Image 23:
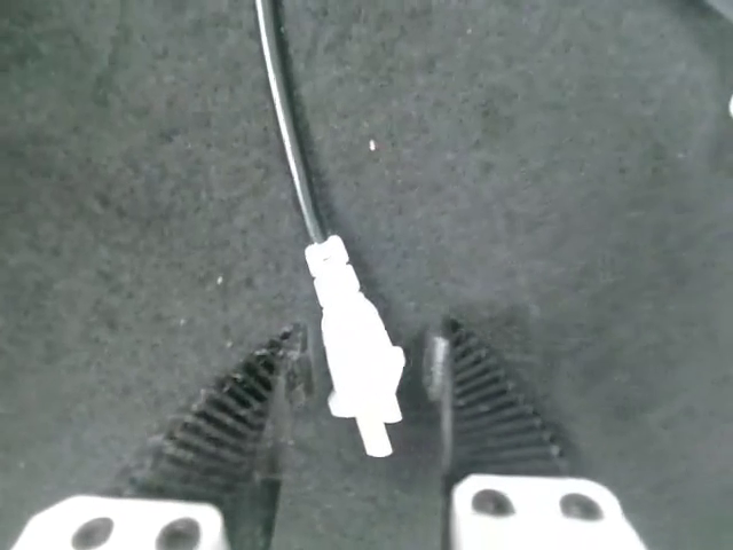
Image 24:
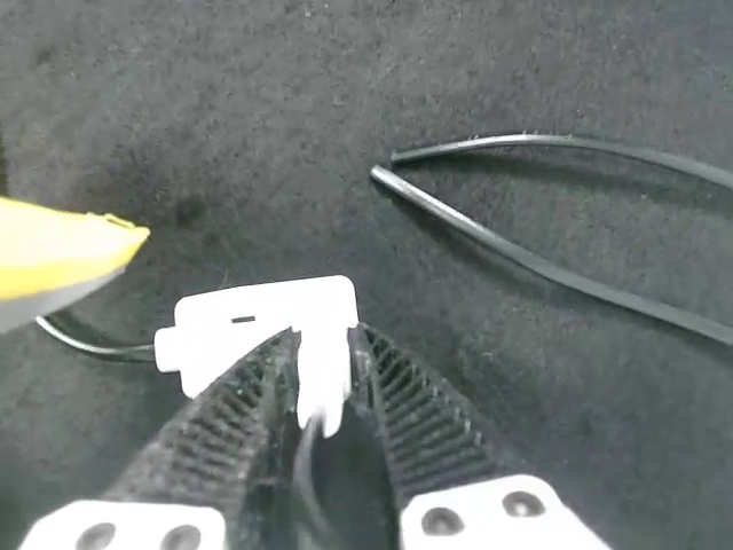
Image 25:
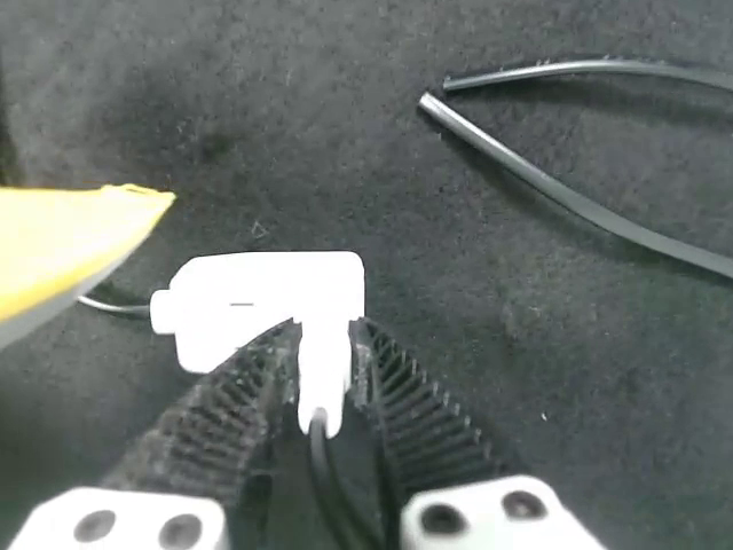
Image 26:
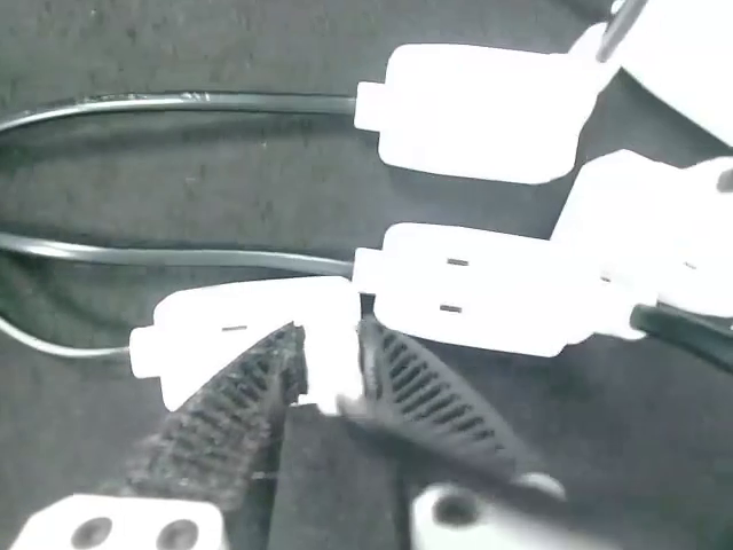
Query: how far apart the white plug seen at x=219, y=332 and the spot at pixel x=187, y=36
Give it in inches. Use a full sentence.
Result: distance from the white plug seen at x=219, y=332 to the spot at pixel x=187, y=36 is roughly 3.2in
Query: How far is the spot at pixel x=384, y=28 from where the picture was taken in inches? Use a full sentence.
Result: The photo places the spot at pixel x=384, y=28 at a depth of 5.7in.
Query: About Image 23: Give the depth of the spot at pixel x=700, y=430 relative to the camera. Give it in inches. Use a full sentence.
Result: The range from the camera to the spot at pixel x=700, y=430 is 5.9in.
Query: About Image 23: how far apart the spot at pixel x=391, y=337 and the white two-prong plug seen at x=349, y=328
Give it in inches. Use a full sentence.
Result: The vector from the spot at pixel x=391, y=337 to the white two-prong plug seen at x=349, y=328 has a length of 0.7in.
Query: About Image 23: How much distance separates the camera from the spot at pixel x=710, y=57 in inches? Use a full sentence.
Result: The photo places the spot at pixel x=710, y=57 at a depth of 4.5in.
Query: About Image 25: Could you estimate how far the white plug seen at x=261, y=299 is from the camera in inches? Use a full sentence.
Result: The white plug seen at x=261, y=299 is at a depth of 5.2in.
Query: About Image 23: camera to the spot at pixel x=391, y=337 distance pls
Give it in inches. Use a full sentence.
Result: The camera sees the spot at pixel x=391, y=337 at a depth of 5.3in.
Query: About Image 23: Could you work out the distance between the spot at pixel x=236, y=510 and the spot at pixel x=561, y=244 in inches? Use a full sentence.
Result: The spot at pixel x=236, y=510 and the spot at pixel x=561, y=244 sit about 3.7in from each other.
